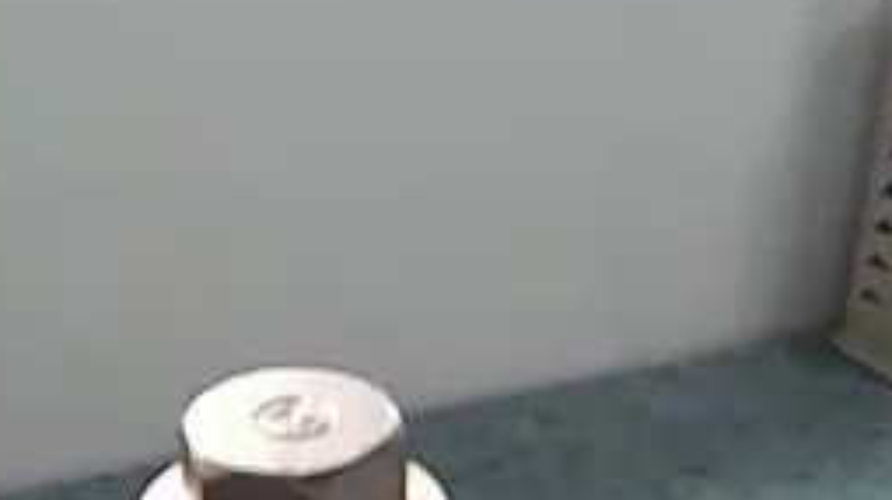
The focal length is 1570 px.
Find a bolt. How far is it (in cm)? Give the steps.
Pixel: (292, 449)
Edges: (183, 472), (407, 472)
Size in the image = 407 - 183 = 224 px
True size ≈ 1.6 cm
Depth = focal length × true size / size in the image = 1570 × 1.6 / 224 = 11.2 cm
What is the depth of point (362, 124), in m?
0.566
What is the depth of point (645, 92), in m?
0.622
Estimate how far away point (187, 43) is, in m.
0.521
